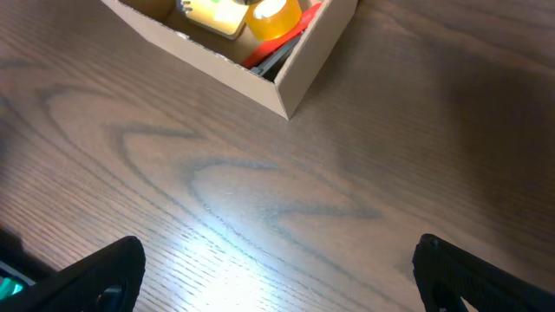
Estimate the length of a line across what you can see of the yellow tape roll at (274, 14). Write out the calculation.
Real span ≈ 5.1 cm
Edge pixels: (246, 20), (299, 20)
Apparent span = 299 - 246 = 53 px
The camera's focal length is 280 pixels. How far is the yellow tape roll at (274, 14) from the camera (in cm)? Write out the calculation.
Depth = focal length × real span / apparent span = 280 × 5.1 / 53 = 26.9 cm
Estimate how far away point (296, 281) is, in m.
0.271
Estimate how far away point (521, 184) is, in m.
0.255
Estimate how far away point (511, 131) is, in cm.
26.1
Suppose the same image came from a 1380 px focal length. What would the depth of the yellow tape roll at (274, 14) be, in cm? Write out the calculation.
Depth = focal length × real span / apparent span = 1380 × 5.1 / 53 = 132.8 cm
